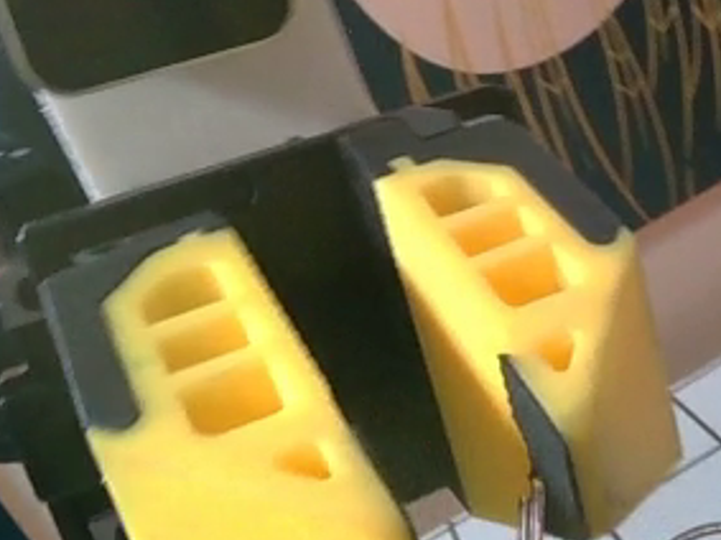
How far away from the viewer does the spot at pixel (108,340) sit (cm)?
Maybe 12.9 centimeters.
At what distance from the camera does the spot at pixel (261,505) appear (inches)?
The depth is 4.0 inches.
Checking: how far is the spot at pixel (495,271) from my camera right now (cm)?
Somewhere near 13.0 centimeters.
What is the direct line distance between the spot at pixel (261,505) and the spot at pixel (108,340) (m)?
0.038 meters or so.
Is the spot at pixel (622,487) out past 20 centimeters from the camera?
No.
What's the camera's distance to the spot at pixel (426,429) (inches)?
Somewhere near 7.2 inches.
